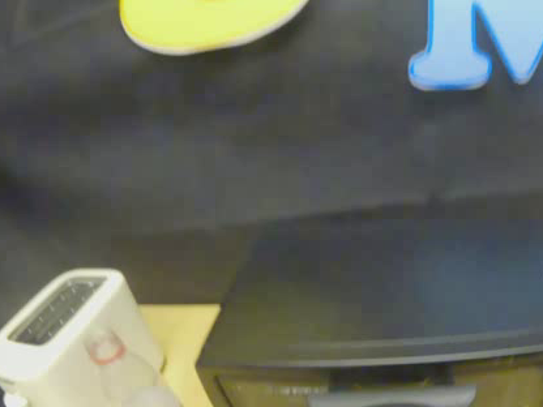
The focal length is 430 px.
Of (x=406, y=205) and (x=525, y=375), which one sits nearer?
(x=525, y=375)

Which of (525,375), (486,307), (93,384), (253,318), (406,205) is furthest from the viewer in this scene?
(406,205)

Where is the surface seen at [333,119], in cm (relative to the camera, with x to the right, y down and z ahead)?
(8.2, -13.4, 57.3)

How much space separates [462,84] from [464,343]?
0.438m

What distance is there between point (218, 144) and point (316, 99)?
0.160 m

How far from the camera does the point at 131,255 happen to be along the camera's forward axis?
0.732m

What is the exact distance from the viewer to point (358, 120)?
1.860ft

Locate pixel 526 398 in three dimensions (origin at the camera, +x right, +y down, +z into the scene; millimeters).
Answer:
(168, 156, 220)

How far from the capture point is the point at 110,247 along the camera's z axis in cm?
73.2

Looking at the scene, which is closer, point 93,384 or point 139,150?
point 93,384

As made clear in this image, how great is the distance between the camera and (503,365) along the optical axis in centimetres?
21.0

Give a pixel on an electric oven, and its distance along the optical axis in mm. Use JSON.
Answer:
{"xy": [417, 334], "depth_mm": 246}

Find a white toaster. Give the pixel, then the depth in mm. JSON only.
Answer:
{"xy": [71, 354], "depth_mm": 377}

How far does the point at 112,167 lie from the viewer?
0.657 metres

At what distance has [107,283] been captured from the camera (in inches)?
18.71

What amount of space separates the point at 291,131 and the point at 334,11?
7.91 inches

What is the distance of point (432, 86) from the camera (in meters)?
0.527

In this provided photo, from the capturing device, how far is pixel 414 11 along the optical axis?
0.492 m
